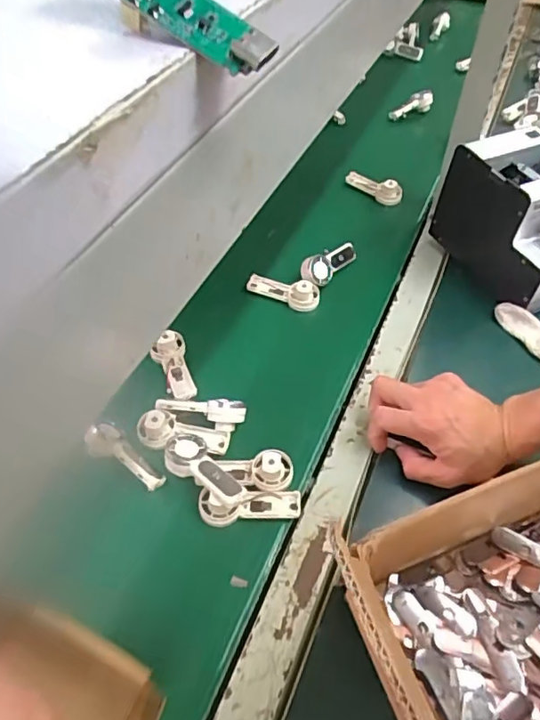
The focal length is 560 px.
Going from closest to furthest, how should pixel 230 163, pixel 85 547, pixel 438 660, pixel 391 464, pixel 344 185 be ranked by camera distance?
pixel 230 163, pixel 438 660, pixel 85 547, pixel 391 464, pixel 344 185

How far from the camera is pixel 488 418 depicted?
0.53 meters

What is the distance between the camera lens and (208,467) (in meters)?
0.53

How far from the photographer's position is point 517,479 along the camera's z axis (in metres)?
0.41

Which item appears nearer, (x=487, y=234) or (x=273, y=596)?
(x=273, y=596)

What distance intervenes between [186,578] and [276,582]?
0.08 m

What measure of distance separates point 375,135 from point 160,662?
2.985ft

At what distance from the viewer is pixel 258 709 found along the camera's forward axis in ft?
1.42

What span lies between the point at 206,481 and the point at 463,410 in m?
0.25

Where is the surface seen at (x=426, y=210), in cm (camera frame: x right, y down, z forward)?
(24.8, -23.7, 86.2)

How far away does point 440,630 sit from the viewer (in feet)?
1.42

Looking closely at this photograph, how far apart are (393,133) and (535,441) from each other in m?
0.72

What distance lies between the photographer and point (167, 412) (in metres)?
0.57

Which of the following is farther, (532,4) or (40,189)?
(532,4)

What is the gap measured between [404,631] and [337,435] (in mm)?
197

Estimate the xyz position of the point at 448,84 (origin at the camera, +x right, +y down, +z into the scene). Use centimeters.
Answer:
(39.5, -60.9, 118.7)

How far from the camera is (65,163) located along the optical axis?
0.289 feet

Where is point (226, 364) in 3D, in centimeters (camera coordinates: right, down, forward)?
(-5.1, 0.5, 66.3)

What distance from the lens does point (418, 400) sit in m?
0.53

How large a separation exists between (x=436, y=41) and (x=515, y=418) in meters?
1.15

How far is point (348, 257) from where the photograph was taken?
755 mm

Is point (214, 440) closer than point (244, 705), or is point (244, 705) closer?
point (244, 705)

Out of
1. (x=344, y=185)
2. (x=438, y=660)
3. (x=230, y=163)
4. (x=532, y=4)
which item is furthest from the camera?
(x=532, y=4)
